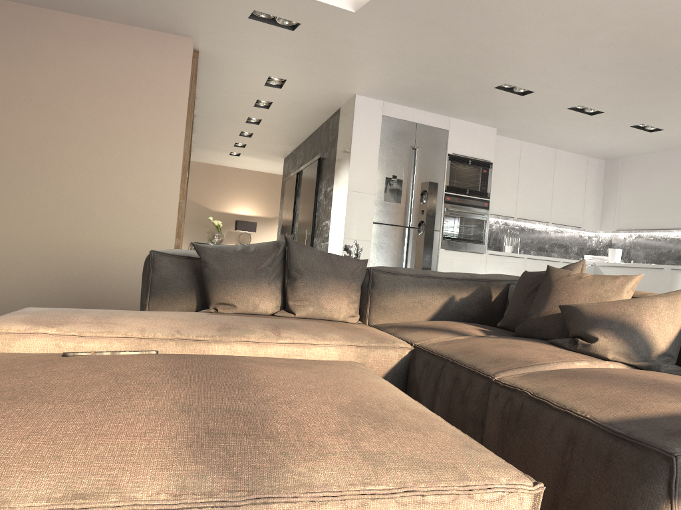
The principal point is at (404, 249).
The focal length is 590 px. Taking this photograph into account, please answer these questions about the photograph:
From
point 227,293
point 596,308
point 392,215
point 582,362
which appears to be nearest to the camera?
point 582,362

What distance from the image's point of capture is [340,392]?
119 centimetres

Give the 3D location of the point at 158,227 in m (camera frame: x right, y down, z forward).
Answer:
(-2.06, -0.18, 4.89)

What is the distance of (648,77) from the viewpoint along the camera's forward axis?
16.4ft

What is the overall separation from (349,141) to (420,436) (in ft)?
18.1

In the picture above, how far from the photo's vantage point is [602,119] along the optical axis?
6385mm

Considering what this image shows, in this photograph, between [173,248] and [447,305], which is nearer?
[447,305]

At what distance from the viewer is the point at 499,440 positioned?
1.63 meters

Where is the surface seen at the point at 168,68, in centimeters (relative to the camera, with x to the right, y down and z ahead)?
(-199, -152, 492)

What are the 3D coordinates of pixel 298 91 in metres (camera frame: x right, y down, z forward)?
(-1.14, -1.70, 6.29)

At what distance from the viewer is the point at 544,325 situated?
2432 mm

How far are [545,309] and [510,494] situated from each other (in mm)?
1660

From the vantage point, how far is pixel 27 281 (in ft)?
15.0

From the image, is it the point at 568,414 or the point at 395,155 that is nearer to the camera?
the point at 568,414

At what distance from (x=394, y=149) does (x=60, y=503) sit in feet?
19.5

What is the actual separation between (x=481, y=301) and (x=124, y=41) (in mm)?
3728

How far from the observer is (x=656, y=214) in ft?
25.1

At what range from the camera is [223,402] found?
3.31 feet

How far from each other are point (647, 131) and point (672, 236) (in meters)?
1.74

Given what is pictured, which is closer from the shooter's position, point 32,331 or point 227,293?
point 32,331

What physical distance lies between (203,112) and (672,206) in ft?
20.1

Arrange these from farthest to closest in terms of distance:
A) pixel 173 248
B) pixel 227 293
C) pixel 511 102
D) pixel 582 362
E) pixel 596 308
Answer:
pixel 511 102 → pixel 173 248 → pixel 227 293 → pixel 596 308 → pixel 582 362

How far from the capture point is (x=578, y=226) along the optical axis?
8.21 meters
